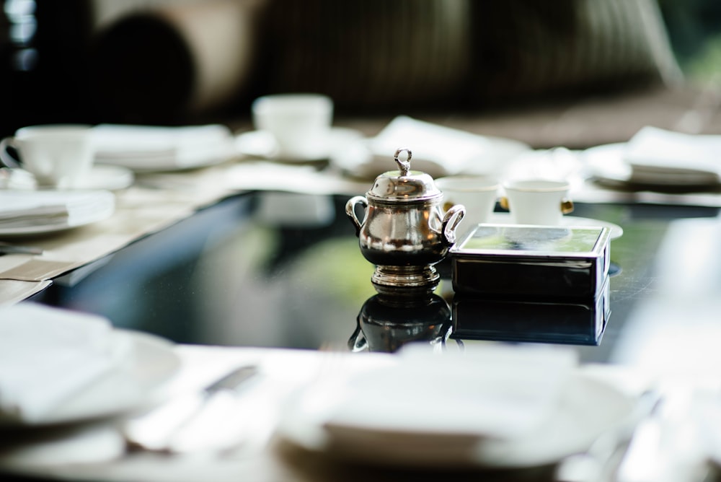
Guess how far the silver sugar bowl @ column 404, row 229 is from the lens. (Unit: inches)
The silver sugar bowl @ column 404, row 229 lies at roughly 48.1in from the camera.
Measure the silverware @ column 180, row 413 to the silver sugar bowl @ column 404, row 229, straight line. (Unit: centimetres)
The segment joining the silverware @ column 180, row 413 and the silver sugar bowl @ column 404, row 229 has a length of 34.8cm.
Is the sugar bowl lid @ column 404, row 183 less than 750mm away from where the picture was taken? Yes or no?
No.
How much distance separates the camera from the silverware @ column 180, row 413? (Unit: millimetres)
The camera sees the silverware @ column 180, row 413 at a depth of 945mm.
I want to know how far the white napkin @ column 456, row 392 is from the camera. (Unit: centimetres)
From the lens, the white napkin @ column 456, row 392 is about 89.2cm away.
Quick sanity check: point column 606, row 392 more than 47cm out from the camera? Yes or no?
Yes.
